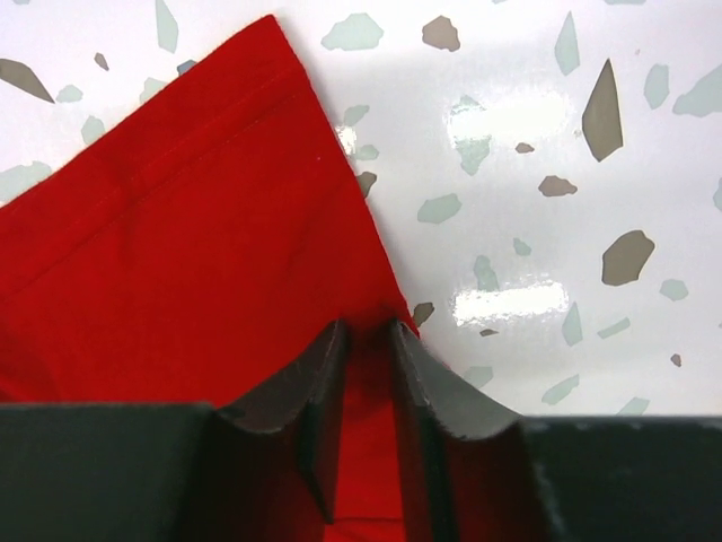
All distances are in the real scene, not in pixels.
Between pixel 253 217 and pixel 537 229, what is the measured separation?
0.294ft

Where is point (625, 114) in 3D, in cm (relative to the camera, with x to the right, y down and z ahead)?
(7.5, -4.8, 12.8)

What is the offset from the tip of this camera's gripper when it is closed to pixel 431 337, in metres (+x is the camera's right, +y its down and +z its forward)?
(0.022, 0.002, 0.003)

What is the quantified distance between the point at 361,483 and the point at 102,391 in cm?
10.2

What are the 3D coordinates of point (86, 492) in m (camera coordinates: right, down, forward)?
(-0.019, 0.015, 0.030)

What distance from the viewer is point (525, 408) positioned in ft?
0.521

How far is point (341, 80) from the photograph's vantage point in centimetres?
13.0

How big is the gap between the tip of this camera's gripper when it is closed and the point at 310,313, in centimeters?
1.9

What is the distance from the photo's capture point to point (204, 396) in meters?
0.161

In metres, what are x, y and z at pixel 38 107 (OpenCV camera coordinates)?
(-0.103, -0.053, 0.137)

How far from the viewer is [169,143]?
0.135m

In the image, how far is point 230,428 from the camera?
0.119ft

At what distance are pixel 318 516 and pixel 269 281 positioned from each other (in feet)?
0.294

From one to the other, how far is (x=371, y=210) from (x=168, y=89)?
0.071 metres

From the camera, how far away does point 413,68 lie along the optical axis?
0.419ft

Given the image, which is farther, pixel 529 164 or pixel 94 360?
pixel 94 360

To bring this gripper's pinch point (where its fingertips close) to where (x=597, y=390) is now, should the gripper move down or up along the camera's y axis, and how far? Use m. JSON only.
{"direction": "down", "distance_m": 0.022}

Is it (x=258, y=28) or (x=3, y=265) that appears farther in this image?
(x=3, y=265)

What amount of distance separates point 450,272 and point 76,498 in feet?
0.413

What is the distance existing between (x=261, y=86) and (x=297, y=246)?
4.8 cm

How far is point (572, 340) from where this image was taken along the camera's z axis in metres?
0.150

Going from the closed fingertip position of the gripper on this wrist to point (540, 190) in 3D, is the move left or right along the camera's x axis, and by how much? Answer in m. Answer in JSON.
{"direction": "right", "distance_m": 0.054}

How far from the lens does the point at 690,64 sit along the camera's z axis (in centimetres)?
12.3

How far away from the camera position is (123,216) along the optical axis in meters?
0.143
